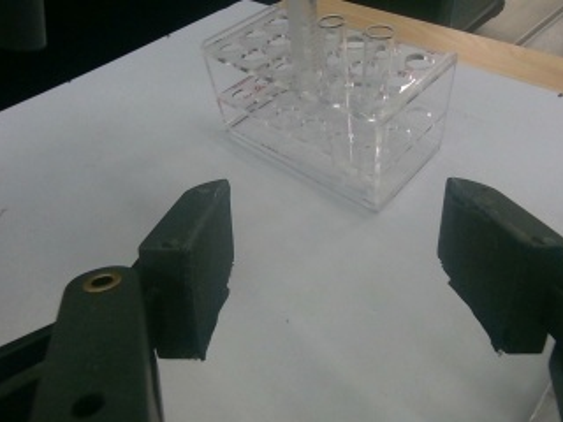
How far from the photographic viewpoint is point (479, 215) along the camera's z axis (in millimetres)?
83

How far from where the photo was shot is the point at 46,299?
0.776 ft

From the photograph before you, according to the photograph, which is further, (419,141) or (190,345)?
(419,141)

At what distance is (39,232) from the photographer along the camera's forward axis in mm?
275

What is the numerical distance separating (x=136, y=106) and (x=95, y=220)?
0.466 feet

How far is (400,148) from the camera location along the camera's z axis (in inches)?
9.17

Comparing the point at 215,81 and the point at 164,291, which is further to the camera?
the point at 215,81

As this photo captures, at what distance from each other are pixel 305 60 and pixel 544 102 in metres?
0.210

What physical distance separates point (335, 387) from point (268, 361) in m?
0.035

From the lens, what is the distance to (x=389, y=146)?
22.9cm

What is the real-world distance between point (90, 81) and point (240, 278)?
12.28 inches

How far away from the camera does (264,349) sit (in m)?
0.196

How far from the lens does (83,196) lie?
0.295m

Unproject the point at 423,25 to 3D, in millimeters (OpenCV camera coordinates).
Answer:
(171, -224, 449)

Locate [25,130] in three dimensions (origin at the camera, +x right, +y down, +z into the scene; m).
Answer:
(-0.233, -0.073, 0.366)

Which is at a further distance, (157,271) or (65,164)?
(65,164)

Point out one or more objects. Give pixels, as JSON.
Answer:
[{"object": "clear rack", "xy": [350, 106]}]

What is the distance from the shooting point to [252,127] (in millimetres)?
320
